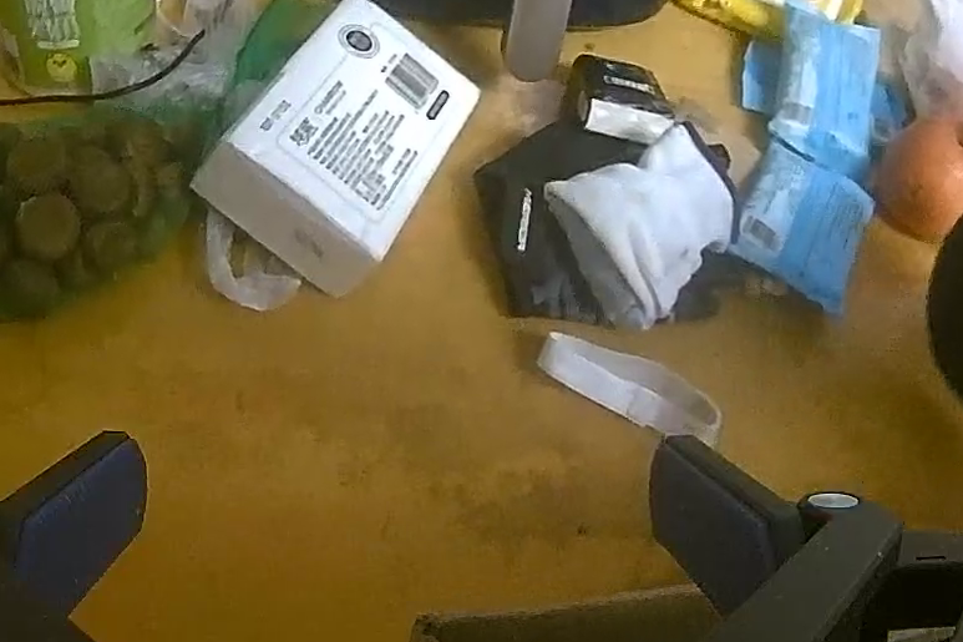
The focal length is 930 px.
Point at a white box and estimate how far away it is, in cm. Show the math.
Pixel: (338, 141)
Opposite edges: (267, 85), (417, 204)
Size in pixels = sqrt((417 - 267)^2 + (204 - 85)^2) = 191 px
Physical size ≈ 8.5 cm
Depth = focal length * physical size / size in pixels = 930 * 8.5 / 191 = 41.4 cm
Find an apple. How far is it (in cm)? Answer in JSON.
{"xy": [936, 171], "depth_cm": 47.0}
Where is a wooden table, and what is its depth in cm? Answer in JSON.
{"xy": [341, 463], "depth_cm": 37.0}
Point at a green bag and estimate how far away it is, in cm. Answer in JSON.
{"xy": [33, 213], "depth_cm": 37.6}
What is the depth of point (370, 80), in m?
0.43
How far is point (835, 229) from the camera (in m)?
0.47
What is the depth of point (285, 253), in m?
0.41
